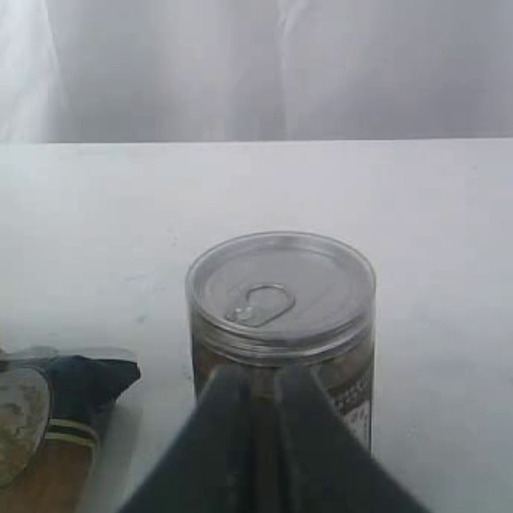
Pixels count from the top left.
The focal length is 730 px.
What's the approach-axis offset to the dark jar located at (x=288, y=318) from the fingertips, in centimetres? 14.5 cm
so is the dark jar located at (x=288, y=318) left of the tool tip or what No
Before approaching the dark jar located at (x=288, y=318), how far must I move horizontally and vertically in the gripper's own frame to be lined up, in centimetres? 1.5 cm right and 5.4 cm down
